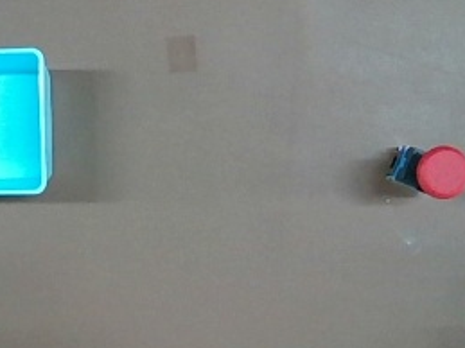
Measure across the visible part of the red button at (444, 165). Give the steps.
Real size ≈ 3.8 cm
Endpoints: (444, 146), (444, 198)
Size in pixels = 198 - 146 = 52 px
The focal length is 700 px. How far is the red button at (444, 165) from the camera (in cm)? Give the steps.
Depth = focal length × real size / size in pixels = 700 × 3.8 / 52 = 51.2 cm
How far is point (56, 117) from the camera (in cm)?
58.3
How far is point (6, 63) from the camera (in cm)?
54.8
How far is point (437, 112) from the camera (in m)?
0.571
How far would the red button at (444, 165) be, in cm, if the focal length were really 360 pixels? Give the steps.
Depth = focal length × real size / size in pixels = 360 × 3.8 / 52 = 26.3 cm
